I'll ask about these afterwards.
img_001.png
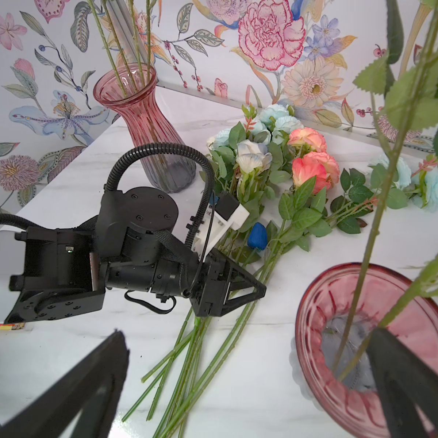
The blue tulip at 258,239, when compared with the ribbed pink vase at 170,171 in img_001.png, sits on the right.
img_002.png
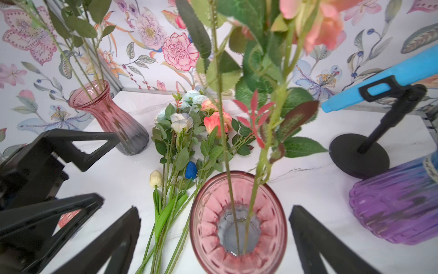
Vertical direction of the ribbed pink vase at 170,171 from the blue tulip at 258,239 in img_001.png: up
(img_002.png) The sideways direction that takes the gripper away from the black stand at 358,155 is left.
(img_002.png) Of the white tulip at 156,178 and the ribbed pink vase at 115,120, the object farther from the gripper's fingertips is the ribbed pink vase.
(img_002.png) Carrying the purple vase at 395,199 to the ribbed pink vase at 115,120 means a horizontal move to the left in the frame.
